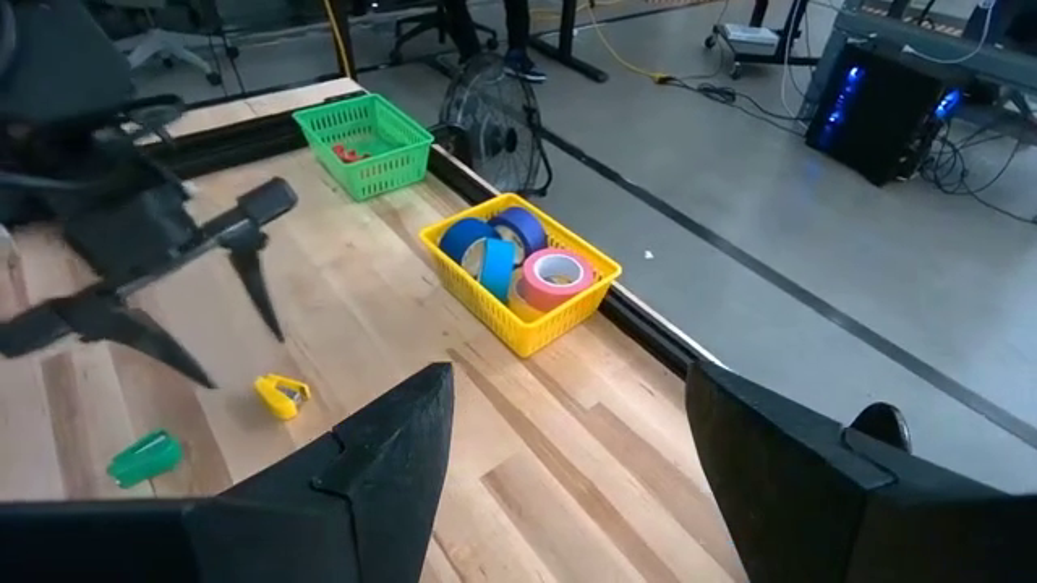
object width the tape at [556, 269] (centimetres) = 6.2
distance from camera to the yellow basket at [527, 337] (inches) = 16.3
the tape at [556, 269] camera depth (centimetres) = 45.6
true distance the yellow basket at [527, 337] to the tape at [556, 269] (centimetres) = 7.5
